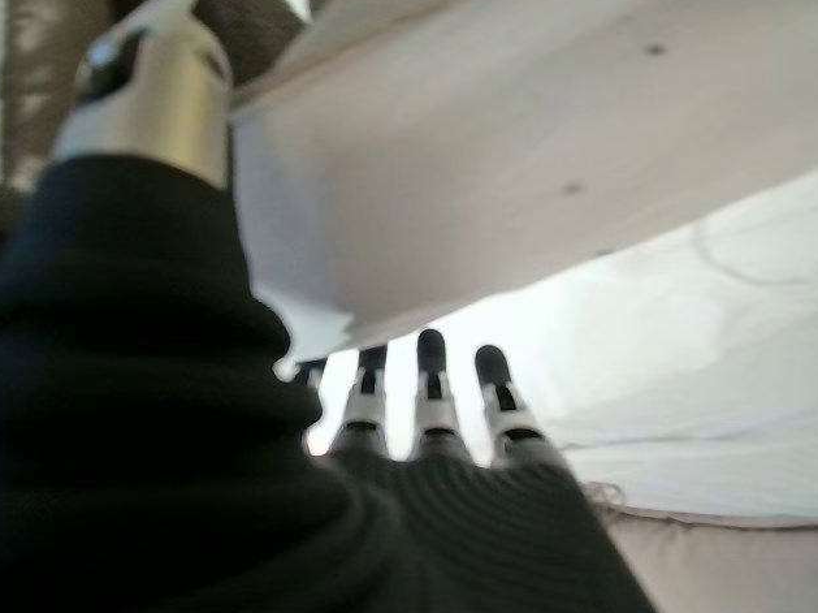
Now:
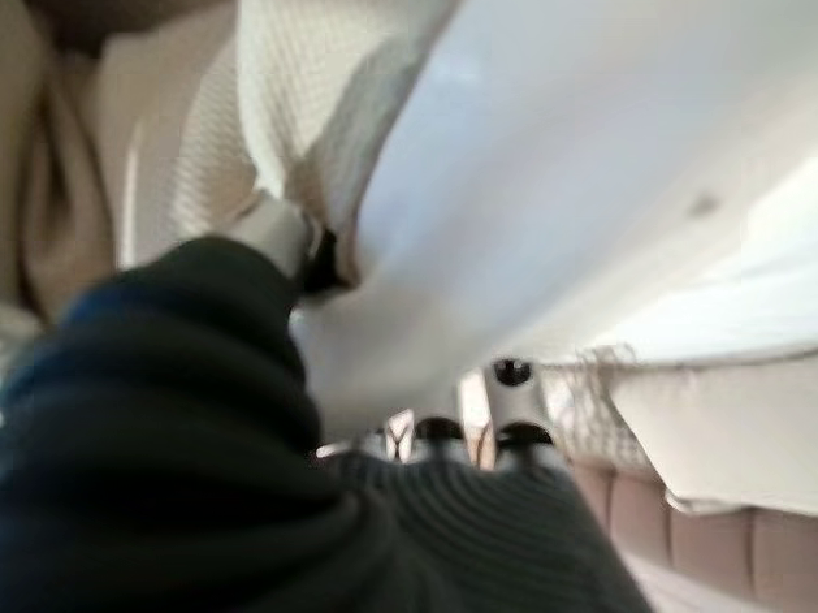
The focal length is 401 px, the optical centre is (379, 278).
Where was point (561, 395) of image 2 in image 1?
hidden
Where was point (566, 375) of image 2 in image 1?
hidden
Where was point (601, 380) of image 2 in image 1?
hidden
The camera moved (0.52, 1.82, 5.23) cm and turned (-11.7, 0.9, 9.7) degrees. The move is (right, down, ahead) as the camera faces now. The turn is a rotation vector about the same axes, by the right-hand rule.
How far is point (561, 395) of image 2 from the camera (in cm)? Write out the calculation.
Same point in image 1: hidden, so can't triangulate
Estimated depth ≈ 96.1 cm
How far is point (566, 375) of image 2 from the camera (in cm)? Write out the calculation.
Same point in image 1: hidden, so can't triangulate
Estimated depth ≈ 94.0 cm
